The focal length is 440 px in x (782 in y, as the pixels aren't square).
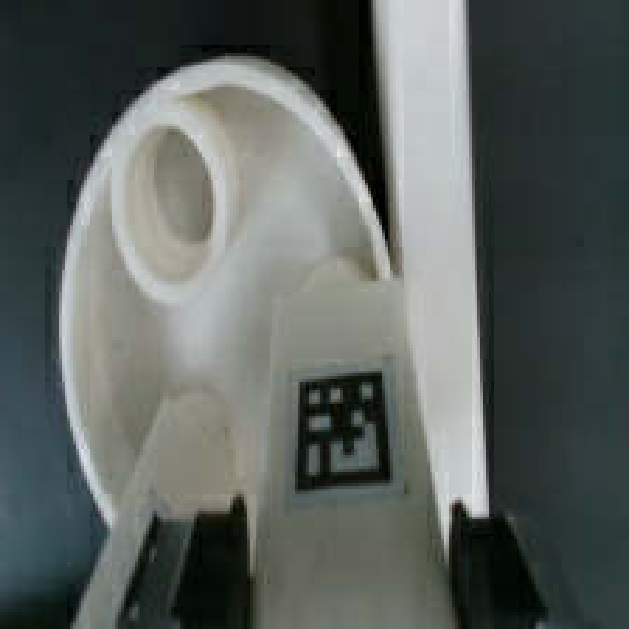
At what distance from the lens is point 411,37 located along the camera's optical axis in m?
0.12

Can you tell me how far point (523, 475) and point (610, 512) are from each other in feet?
0.12

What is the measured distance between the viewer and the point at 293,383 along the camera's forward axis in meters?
0.09

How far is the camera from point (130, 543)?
0.09 m

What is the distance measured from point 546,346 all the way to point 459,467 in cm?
5.2

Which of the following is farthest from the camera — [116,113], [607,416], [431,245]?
[607,416]

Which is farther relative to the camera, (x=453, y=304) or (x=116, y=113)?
(x=116, y=113)

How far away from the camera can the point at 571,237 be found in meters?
0.16

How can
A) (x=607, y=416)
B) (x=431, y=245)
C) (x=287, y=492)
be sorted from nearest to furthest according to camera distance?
(x=287, y=492) → (x=431, y=245) → (x=607, y=416)

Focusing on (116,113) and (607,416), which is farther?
(607,416)

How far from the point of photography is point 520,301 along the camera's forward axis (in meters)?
0.16

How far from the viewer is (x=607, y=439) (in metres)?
0.17

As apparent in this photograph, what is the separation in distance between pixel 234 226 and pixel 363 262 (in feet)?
0.14

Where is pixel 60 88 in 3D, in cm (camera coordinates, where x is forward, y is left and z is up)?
(14.9, 8.7, 4.2)

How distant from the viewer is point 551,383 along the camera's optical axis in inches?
6.61

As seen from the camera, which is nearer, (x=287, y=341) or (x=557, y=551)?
(x=287, y=341)

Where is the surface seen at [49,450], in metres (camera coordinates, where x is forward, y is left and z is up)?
(0.172, 0.104, -0.031)

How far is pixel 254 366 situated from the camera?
160mm

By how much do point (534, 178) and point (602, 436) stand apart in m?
0.07

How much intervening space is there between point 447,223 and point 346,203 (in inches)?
1.27

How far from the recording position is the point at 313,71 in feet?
0.48

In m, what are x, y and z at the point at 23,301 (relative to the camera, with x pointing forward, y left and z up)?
(0.162, 0.107, 0.002)
